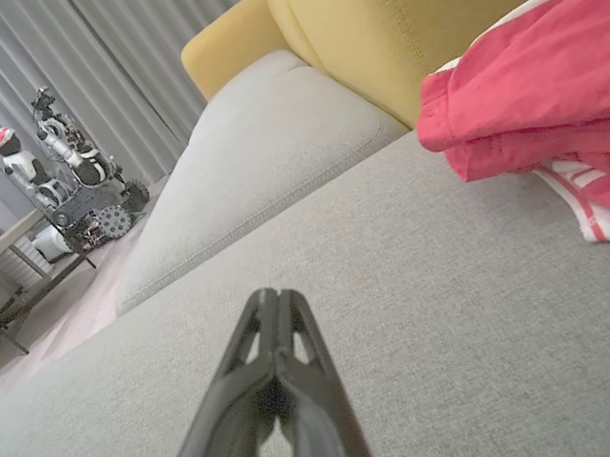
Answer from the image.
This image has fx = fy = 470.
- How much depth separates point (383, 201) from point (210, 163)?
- Around 64.2 cm
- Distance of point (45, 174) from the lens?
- Around 348.2 cm
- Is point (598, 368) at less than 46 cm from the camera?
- Yes
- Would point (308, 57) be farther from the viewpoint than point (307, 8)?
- Yes
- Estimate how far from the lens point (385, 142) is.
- Around 69.9 cm
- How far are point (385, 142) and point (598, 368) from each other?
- Around 54.1 cm
